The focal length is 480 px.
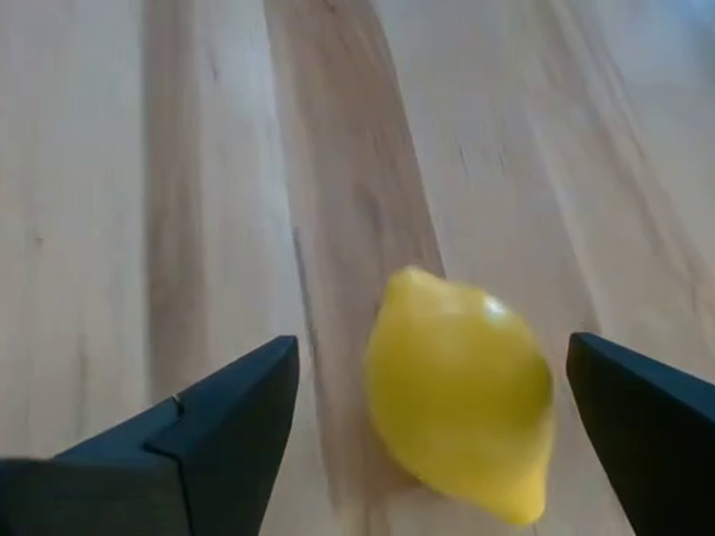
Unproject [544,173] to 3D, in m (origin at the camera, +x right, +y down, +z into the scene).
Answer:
(0.066, -0.033, 0.165)

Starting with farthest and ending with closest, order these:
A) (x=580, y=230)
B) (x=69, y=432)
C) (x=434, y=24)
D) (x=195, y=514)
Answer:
(x=434, y=24), (x=580, y=230), (x=69, y=432), (x=195, y=514)

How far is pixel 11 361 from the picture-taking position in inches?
5.40

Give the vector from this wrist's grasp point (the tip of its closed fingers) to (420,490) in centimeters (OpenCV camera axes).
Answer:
(-0.3, 4.0, 1.8)

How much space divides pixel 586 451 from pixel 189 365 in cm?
11.3

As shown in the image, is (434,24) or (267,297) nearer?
(267,297)

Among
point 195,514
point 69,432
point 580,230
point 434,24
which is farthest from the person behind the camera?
point 434,24

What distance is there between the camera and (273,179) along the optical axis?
16.0 centimetres

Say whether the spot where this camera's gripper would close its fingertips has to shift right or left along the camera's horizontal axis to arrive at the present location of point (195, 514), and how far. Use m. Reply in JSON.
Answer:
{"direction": "left", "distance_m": 0.040}

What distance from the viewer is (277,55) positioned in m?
0.181

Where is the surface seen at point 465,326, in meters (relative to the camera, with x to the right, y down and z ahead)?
(0.024, 0.013, 0.106)

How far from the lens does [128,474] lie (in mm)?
51

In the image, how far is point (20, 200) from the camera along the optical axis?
15.6 centimetres

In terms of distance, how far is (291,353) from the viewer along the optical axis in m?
0.100

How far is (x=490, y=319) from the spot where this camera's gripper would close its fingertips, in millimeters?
13

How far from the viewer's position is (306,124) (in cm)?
16.9

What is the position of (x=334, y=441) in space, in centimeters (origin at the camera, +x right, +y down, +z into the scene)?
(-0.6, 4.6, 13.0)

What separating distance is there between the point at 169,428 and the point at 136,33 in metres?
0.169

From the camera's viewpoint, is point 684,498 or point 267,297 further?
point 267,297

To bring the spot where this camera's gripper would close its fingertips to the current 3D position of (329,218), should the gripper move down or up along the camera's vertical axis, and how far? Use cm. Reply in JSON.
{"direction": "up", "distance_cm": 3.5}

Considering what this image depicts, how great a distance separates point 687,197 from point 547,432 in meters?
0.111

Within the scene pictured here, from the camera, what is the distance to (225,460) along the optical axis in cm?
7.1

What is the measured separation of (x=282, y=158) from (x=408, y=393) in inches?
3.65

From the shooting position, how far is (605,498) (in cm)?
12.5

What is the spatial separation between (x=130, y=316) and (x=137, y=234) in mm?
26

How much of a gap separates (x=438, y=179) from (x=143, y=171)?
9.6 centimetres

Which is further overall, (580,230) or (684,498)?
(580,230)
